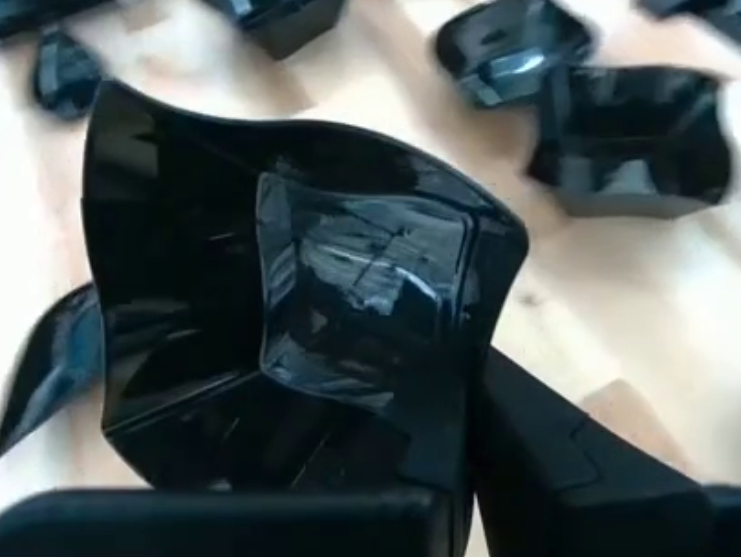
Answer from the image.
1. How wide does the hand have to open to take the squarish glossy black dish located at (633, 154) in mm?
approximately 83 millimetres
